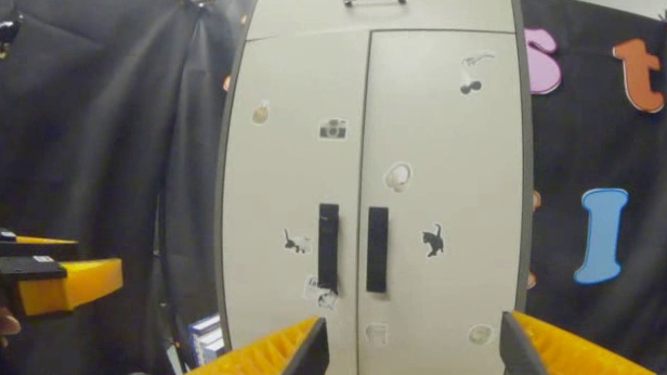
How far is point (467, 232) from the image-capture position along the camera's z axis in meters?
0.502

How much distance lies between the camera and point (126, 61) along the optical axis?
2.573ft

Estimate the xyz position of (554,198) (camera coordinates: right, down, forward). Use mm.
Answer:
(586, 40, 789)

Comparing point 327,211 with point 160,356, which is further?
point 160,356

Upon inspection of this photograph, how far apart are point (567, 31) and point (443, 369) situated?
42.50 inches

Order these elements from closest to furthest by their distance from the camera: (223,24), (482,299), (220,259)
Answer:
1. (482,299)
2. (220,259)
3. (223,24)

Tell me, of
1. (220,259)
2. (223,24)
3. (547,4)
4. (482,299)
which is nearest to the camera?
(482,299)

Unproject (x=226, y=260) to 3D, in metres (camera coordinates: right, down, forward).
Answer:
(-0.197, 0.148, 0.598)

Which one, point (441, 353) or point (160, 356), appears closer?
point (441, 353)

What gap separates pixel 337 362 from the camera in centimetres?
54.2

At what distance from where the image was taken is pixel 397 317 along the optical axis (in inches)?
20.58

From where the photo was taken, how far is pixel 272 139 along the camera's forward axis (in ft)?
1.933

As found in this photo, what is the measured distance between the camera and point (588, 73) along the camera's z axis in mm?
759

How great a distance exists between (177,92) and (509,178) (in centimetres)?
99.0

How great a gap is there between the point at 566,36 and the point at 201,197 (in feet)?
4.066

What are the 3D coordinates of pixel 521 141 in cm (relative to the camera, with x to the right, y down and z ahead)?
(29.4, -8.3, 48.5)

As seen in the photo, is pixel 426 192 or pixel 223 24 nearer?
pixel 426 192

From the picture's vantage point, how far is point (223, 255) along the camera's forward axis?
60.0 centimetres

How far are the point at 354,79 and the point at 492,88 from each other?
0.232 m

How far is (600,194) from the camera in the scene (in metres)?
0.753

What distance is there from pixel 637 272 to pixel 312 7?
1179 millimetres

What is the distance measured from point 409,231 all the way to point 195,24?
42.08 inches

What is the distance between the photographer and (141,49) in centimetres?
82.8
